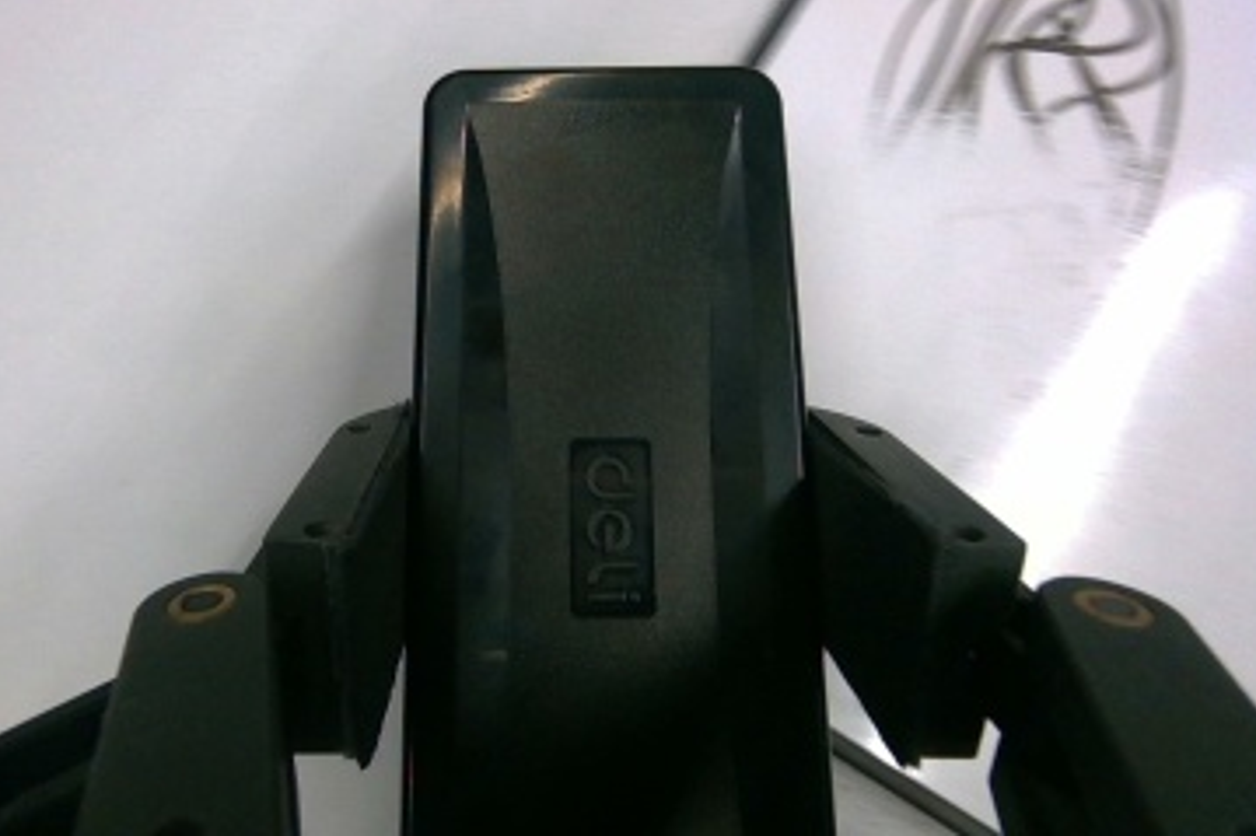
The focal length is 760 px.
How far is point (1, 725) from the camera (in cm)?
12.7
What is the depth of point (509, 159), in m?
0.088
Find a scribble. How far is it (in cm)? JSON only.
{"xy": [974, 40], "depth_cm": 13.1}
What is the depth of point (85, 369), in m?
0.138
